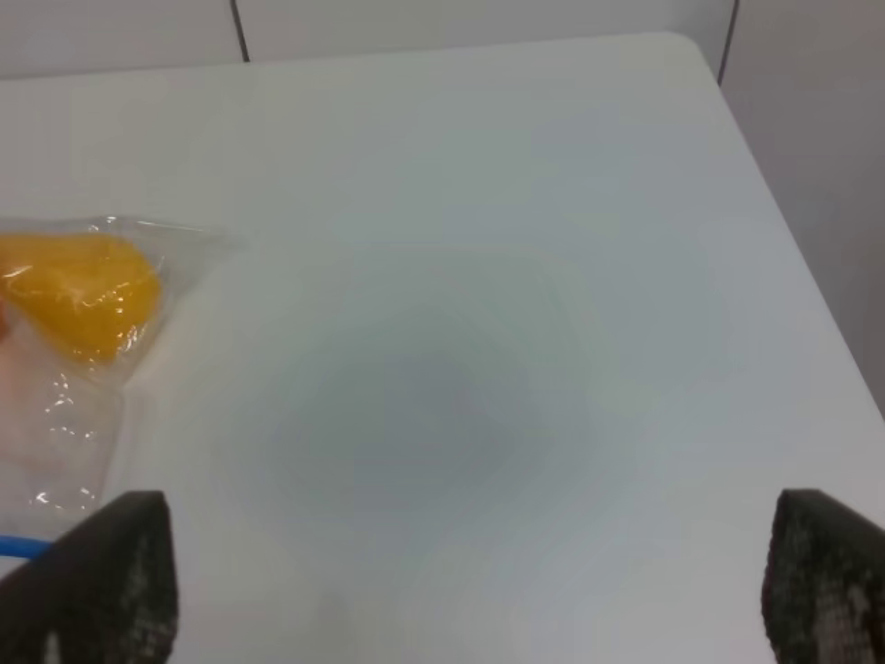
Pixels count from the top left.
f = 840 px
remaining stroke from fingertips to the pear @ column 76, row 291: 355 mm
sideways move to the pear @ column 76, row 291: left by 198 mm
